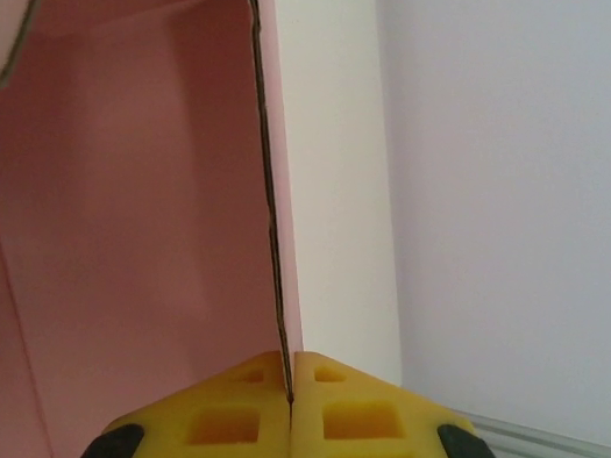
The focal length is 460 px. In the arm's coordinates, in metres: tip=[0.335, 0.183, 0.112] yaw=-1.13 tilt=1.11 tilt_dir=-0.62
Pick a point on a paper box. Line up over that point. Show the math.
Paper box: at (132, 210)
Spot straight below the gripper: (0, 307)
Error right in the picture ≈ 0.018 m
Error up in the picture ≈ 0.032 m
Picture right, in the arm's axes = (cos(yaw), sin(yaw)) = (cos(-1.13), sin(-1.13)) = (0.427, -0.904)
Picture up, in the arm's axes = (-sin(yaw), cos(yaw)) = (0.904, 0.427)
Move = error right × picture right + error up × picture up = 0.018 × (0.427, -0.904) + 0.032 × (0.904, 0.427) = (0.037, -0.003) m
New position = tip + move = (0.335, 0.183) + (0.037, -0.003) = (0.372, 0.180) m
Length of the move = √(0.037² + (-0.003)²) = 0.037 m
Lined up to begin with (within 0.02 m)? 0.037 ≥ 0.02, so no
